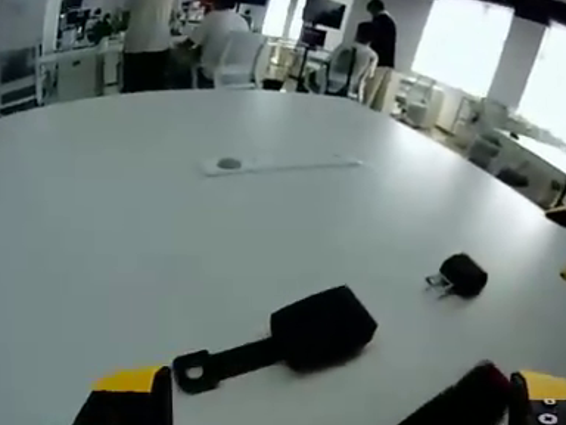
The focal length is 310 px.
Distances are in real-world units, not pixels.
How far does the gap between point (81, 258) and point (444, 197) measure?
576mm

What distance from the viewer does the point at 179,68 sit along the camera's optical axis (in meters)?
2.38

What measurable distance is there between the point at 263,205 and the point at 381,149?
396 mm

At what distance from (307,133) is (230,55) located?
6.304 ft

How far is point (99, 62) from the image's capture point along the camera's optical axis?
7.200 feet

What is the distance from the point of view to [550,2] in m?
2.31

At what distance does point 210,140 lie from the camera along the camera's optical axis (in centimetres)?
57.3

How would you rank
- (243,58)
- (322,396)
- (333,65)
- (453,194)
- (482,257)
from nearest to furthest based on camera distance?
1. (322,396)
2. (482,257)
3. (453,194)
4. (243,58)
5. (333,65)

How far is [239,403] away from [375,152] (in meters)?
0.59

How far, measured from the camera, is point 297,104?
93.3 cm

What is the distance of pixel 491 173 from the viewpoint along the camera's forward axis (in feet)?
6.30

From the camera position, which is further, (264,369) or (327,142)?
(327,142)

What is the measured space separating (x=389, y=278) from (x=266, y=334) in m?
0.15

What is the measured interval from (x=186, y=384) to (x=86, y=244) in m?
0.20

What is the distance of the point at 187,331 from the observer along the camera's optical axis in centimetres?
23.5

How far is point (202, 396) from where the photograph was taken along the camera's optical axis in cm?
19.0

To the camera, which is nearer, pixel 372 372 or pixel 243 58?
pixel 372 372

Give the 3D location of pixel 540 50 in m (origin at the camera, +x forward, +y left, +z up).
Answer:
(2.704, -3.308, 2.278)

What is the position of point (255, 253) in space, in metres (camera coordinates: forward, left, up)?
(0.330, 0.029, -0.043)

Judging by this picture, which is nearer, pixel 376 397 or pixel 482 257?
pixel 376 397

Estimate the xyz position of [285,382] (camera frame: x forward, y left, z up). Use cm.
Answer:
(20.8, 0.2, -12.6)

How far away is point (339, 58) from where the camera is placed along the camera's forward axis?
2563 mm

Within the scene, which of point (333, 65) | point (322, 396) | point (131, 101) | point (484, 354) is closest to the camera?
point (322, 396)
